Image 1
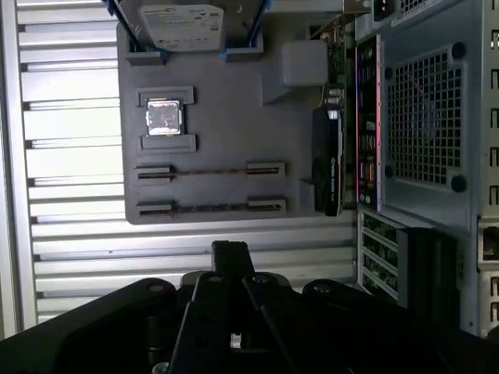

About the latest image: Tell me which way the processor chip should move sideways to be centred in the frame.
right
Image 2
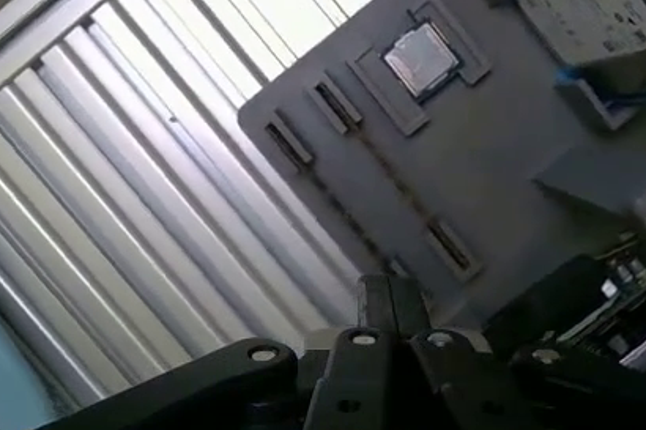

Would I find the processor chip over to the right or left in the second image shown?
right
